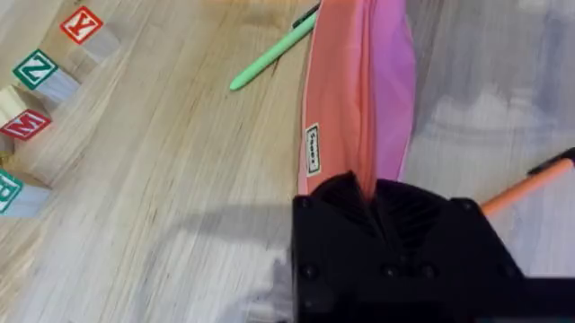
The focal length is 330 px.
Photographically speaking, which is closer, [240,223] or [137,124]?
[240,223]

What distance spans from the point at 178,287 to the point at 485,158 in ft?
0.908

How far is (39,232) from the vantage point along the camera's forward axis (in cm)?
27.5

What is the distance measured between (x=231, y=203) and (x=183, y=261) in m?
0.060

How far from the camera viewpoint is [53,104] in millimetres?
301

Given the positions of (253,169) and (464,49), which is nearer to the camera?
(253,169)

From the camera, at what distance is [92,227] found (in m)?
0.274

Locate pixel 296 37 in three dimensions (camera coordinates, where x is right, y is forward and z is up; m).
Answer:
(0.010, 0.304, 0.119)

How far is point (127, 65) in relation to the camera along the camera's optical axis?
31.2 cm

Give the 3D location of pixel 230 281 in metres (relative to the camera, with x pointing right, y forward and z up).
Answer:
(-0.043, 0.260, -0.092)

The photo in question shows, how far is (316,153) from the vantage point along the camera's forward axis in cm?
22.2

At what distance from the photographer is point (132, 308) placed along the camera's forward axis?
257 mm

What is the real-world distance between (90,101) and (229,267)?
20.0 centimetres

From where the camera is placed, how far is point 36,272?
0.874ft

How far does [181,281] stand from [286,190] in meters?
0.111

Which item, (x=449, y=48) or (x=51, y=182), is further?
(x=449, y=48)

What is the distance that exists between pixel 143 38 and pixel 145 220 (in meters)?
0.177

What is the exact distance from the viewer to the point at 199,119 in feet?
0.970

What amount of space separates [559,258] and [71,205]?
40.1 centimetres

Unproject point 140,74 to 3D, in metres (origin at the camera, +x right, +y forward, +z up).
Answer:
(-0.136, 0.309, 0.086)

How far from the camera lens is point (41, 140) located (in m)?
0.296
